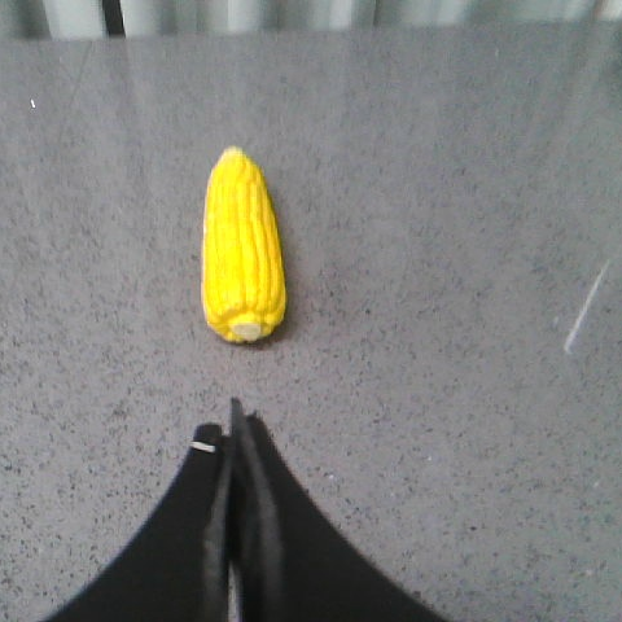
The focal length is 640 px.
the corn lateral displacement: 0.3 inches right
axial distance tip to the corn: 10.0 inches
